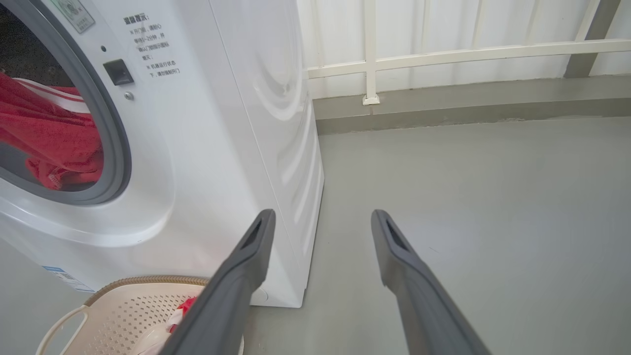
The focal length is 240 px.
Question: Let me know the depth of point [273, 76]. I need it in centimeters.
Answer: 35.4 cm.

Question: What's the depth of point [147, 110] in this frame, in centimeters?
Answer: 24.1 cm.

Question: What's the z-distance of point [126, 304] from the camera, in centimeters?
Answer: 46.1 cm.

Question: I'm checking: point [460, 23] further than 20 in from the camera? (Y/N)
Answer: Y.

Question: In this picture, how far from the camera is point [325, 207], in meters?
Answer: 0.714 m.

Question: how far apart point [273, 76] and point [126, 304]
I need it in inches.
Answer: 19.8 in.

